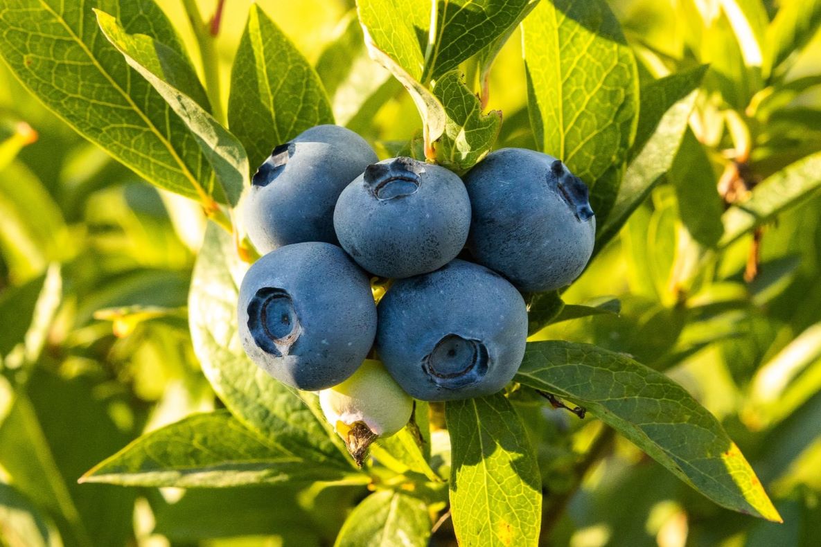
Seen from the camera, which is farther off, the blueberry located at <452, 333> or the twig located at <562, 405>?

twig

How far back from the lens is the blueberry calyx crown located at <274, 320>, in centimeters?

13

Depth to the blueberry cluster located at <411, 248>, please. (Unit: centimeters)

12

Compared with the spot at <446, 271>, is the spot at <583, 46> farther from the camera?

yes

What's the distance between the blueberry cluster located at <411, 248> and the blueberry located at <452, 333>, in centimeters?

1

